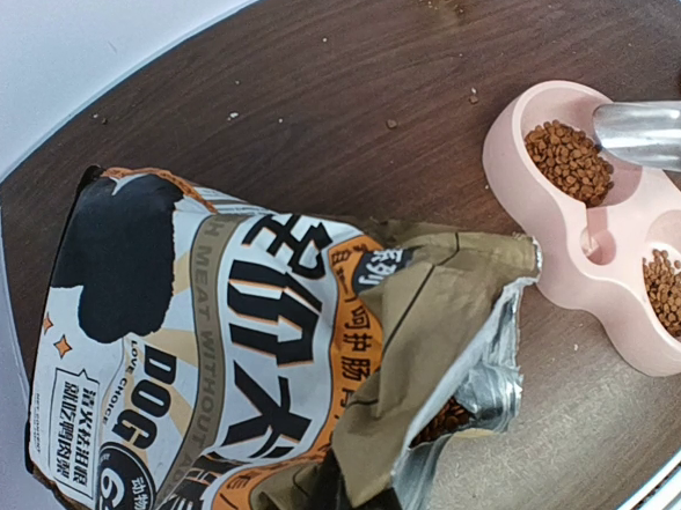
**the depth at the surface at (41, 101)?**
403 mm.

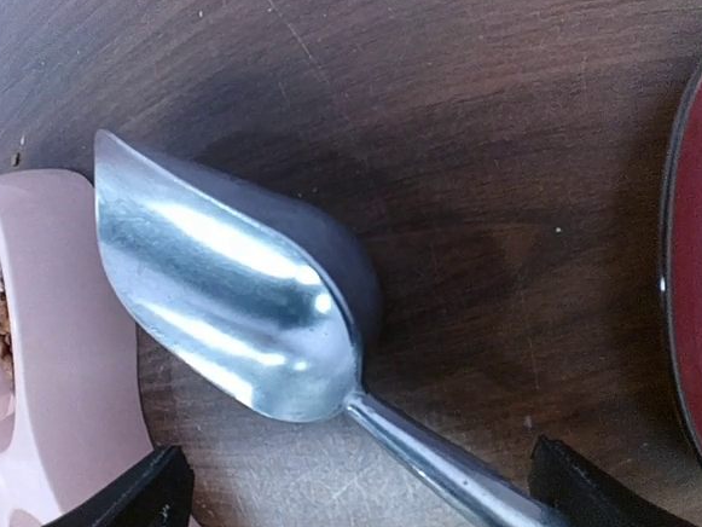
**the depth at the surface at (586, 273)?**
104 mm.

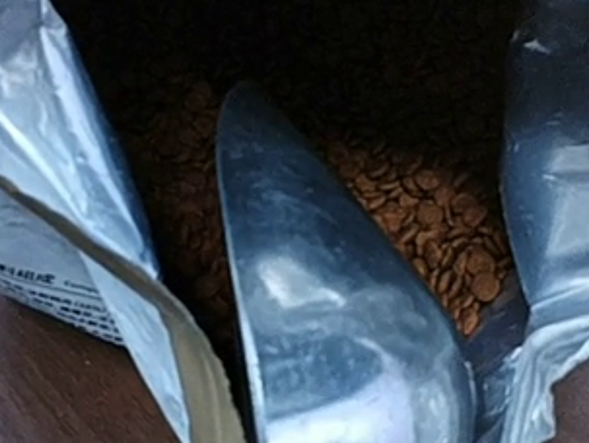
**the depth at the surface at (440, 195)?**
200 mm.

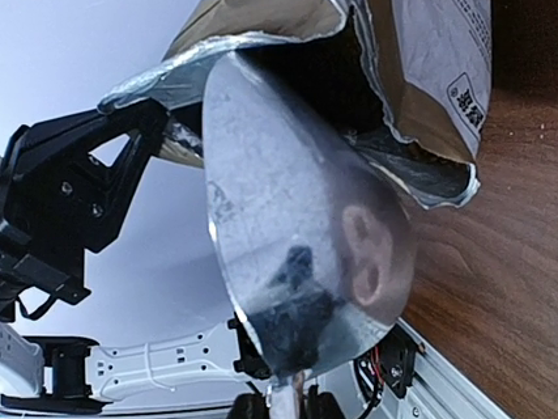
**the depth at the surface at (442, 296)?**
350 mm.

